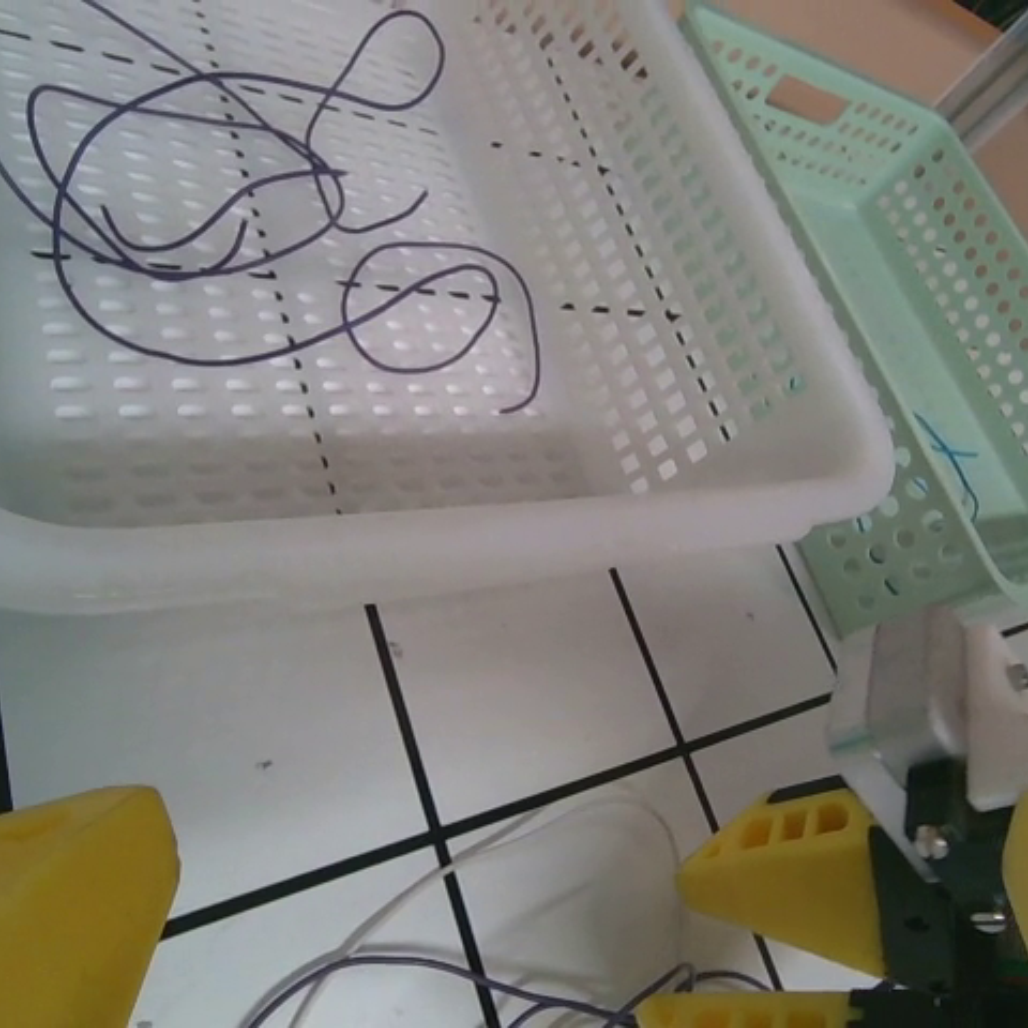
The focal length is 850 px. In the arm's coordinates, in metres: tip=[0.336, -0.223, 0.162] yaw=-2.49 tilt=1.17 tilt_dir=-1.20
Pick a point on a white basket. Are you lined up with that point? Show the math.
White basket: pixel (80, 472)
Going straight down, the gripper lands at: (239, 980)
Offset right in the image ≈ -0.072 m
Offset up in the image ≈ 0.117 m
Image right, in the arm's axes = (cos(yaw), sin(yaw)) = (cos(-2.49), sin(-2.49)) = (-0.795, -0.606)
Image up, in the arm's axes = (-sin(yaw), cos(yaw)) = (0.606, -0.795)
Move = offset right × image right + offset up × image up = -0.072 × (-0.795, -0.606) + 0.117 × (0.606, -0.795) = (0.128, -0.049) m
New position = tip + move = (0.336, -0.223) + (0.128, -0.049) = (0.464, -0.272) m
Distance to move = √(0.128² + (-0.049)²) = 0.137 m
Lined up (within 0.02 m)? 0.137 ≥ 0.02, so no
